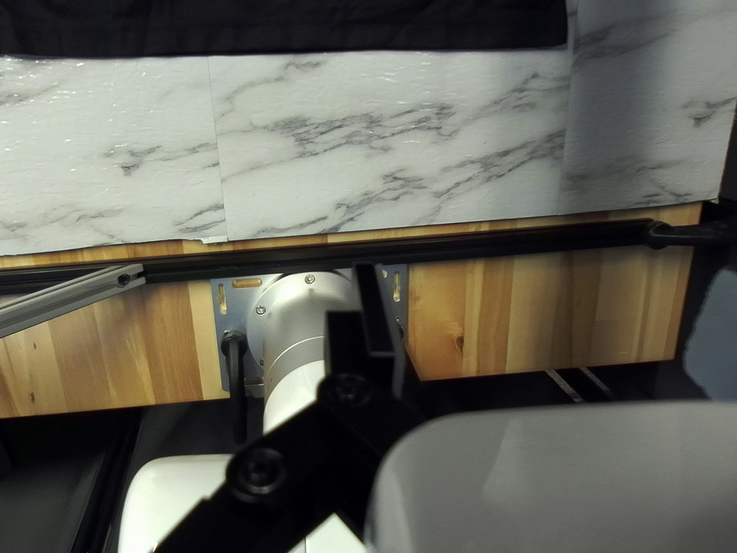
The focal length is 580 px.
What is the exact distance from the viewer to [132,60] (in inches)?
17.85

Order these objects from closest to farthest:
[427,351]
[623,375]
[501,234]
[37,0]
[37,0], [501,234], [427,351], [623,375]

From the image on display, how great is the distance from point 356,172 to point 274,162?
0.073 meters

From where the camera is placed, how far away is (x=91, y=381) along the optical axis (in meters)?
0.554

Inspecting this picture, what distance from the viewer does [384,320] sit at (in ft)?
0.397

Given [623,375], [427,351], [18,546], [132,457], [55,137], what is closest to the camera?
[55,137]

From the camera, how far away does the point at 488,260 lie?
22.86 inches

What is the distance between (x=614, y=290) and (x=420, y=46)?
311 millimetres

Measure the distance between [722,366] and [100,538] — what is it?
0.928 metres

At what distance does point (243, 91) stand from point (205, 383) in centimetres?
28.7

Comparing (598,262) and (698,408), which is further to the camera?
(598,262)

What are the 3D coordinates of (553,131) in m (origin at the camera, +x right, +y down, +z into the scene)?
(0.161, -0.129, 0.541)

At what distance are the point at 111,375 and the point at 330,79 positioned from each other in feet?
1.154

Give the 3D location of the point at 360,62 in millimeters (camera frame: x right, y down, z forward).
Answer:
(-8, -178, 489)

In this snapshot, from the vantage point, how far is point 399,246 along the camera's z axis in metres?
0.554

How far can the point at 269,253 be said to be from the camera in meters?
0.533

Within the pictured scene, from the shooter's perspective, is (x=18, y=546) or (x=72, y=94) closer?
(x=72, y=94)

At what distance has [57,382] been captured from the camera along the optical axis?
548 mm

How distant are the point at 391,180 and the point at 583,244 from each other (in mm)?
195

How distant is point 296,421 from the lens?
10.6cm

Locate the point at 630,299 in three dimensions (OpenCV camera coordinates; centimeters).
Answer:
(25.9, 2.3, 62.1)

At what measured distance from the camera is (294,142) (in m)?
0.502

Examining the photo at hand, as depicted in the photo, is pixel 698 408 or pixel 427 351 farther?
pixel 427 351
